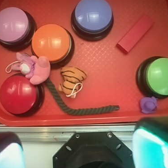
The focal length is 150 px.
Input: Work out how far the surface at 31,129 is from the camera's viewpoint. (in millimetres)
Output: 300 millimetres
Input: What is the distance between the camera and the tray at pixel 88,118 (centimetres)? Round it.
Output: 29 centimetres
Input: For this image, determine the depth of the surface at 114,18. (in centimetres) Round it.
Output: 32 centimetres
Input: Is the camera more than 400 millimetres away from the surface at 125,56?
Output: no
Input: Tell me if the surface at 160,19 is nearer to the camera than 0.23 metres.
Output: no
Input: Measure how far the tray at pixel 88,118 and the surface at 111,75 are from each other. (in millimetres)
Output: 101 millimetres
